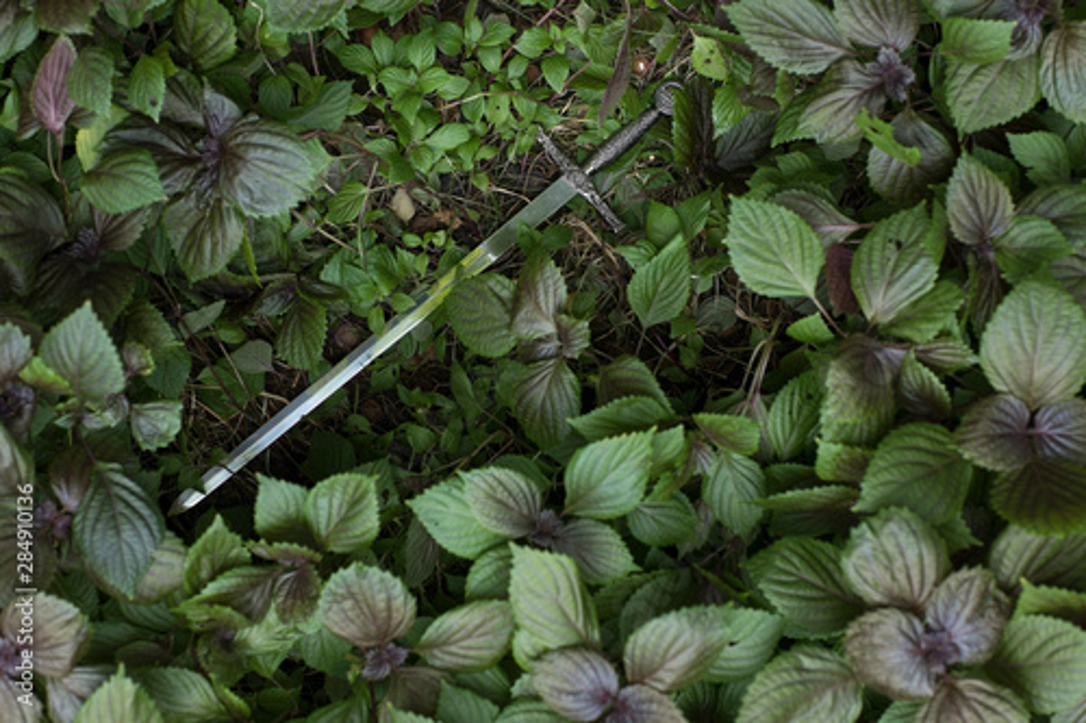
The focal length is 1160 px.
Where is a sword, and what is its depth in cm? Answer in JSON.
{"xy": [439, 292], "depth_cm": 67.6}
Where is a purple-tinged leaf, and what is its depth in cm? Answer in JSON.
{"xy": [55, 85], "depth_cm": 55.2}
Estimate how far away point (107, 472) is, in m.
0.560
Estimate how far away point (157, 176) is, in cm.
55.6
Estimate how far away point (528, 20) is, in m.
0.690
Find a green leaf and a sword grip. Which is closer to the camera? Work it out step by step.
Green leaf: at (118, 528), depth ≈ 55.2 cm
Sword grip: at (633, 129), depth ≈ 67.0 cm
Compare the depths: 55.2 < 67.0
Answer: green leaf
